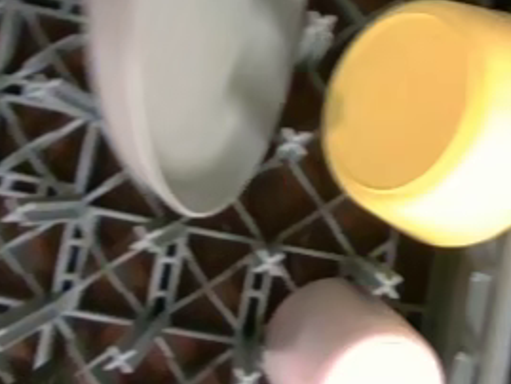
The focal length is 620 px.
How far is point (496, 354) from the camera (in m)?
0.273
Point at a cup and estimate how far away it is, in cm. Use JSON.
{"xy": [350, 360], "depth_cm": 25.5}
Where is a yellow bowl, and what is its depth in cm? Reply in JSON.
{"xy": [447, 111], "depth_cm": 25.3}
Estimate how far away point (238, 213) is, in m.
0.348
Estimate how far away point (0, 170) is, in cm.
32.5
